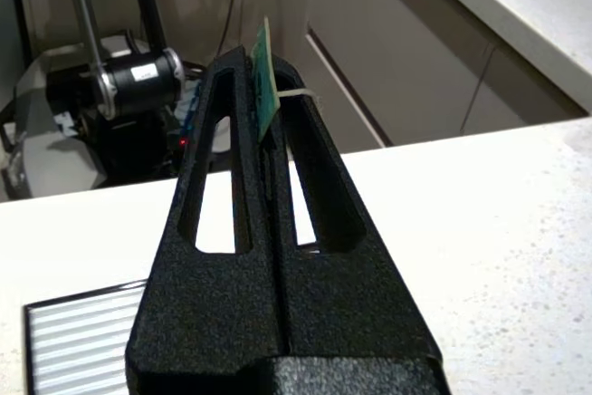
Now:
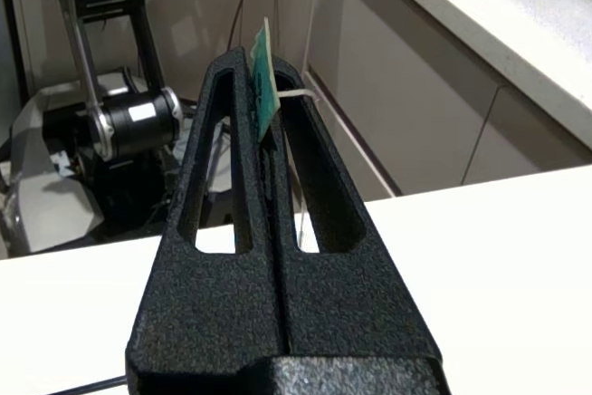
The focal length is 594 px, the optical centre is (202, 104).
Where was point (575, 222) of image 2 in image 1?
[558, 172]
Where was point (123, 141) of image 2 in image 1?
[126, 101]
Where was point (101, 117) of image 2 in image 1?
[104, 77]
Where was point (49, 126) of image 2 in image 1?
[52, 87]
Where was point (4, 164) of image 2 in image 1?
[8, 124]
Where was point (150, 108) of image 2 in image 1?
[152, 68]
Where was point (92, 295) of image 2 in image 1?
[97, 234]
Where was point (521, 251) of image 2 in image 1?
[506, 198]
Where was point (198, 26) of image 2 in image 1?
out of view
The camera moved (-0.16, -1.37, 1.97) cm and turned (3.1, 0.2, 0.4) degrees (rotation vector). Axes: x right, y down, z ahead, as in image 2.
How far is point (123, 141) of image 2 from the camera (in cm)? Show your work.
Same point in image 1: (126, 101)
Lens distortion: small
Without the rotation = (126, 101) rotated by (-3.1, -0.2, -0.4) degrees = (124, 134)
Disparity in y = 134 − 141 = -7 px, too small to triangulate
Estimated depth ≈ 117.0 cm
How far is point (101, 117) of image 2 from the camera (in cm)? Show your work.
Same point in image 1: (104, 77)
Lens distortion: small
Without the rotation = (104, 77) rotated by (-3.1, -0.2, -0.4) degrees = (102, 110)
Disparity in y = 110 − 117 = -7 px, too small to triangulate
Estimated depth ≈ 116.9 cm
